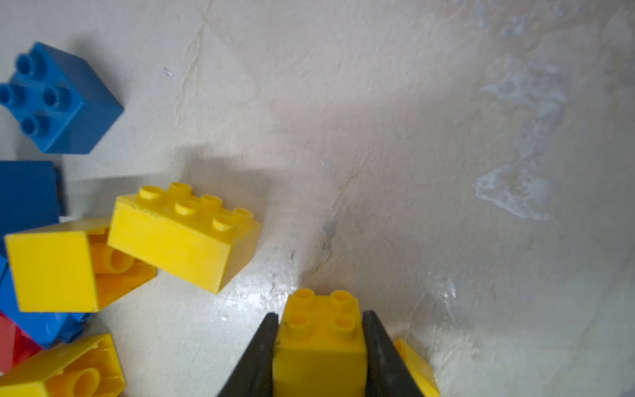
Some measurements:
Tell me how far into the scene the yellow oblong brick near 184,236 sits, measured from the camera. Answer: About 93 mm
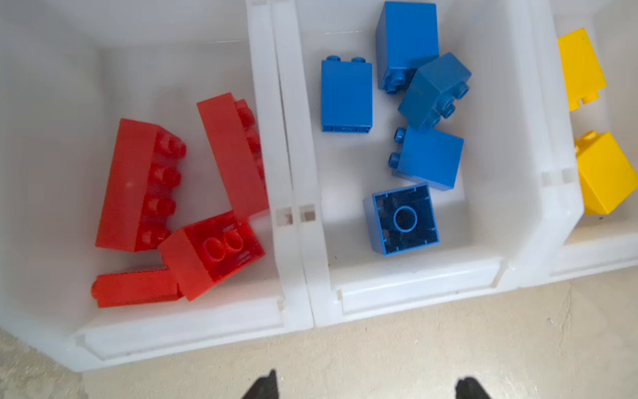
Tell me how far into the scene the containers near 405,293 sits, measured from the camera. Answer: About 179 mm
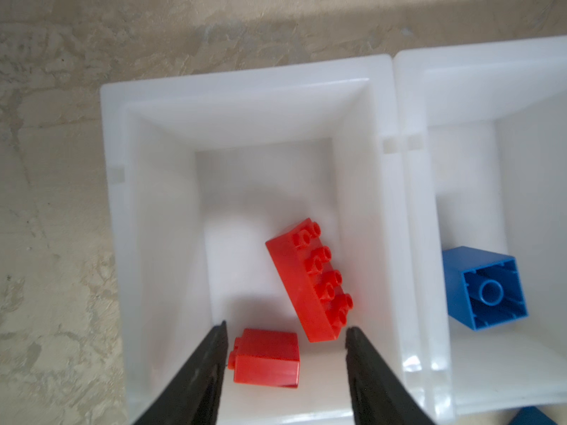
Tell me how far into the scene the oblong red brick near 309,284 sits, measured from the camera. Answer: About 130 mm
